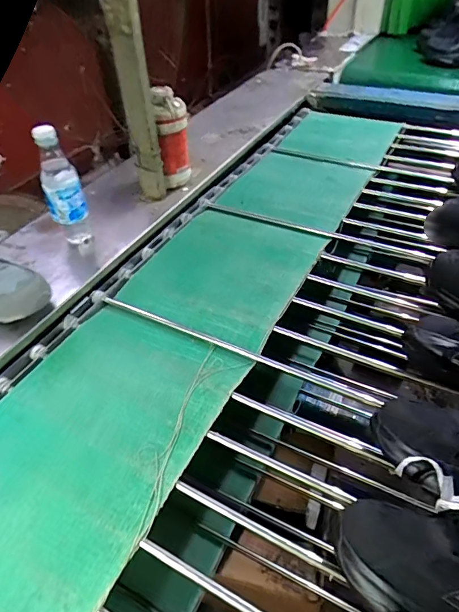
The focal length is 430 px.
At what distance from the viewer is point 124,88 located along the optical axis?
31.19 inches

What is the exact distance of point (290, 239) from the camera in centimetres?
87.8

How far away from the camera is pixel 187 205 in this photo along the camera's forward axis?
36.99 inches

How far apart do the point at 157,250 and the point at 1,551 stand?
53.7cm

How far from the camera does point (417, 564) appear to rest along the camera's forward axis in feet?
1.232

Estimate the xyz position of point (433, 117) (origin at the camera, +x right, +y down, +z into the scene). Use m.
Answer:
(0.695, -0.645, 1.482)

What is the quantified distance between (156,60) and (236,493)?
0.975 meters

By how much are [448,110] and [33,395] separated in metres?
1.593

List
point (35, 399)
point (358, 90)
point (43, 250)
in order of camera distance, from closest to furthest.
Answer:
1. point (35, 399)
2. point (43, 250)
3. point (358, 90)

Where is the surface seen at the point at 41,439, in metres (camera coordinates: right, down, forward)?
(-0.238, 0.169, 0.551)

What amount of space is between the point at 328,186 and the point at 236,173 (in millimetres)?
234

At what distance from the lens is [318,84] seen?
4.916 feet

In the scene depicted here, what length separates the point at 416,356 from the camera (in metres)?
0.576

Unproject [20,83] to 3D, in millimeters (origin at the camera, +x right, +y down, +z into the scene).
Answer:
(-891, -947, 1849)

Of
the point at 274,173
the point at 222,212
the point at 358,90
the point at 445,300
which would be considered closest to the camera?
the point at 445,300

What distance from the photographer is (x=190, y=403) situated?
1.915ft

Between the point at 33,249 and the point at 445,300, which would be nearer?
the point at 445,300

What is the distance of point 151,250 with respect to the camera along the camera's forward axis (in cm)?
83.9

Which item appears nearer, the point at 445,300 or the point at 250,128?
the point at 445,300

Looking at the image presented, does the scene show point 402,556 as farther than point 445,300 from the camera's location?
No

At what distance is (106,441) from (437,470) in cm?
38.2

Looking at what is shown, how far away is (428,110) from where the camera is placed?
149.6 centimetres
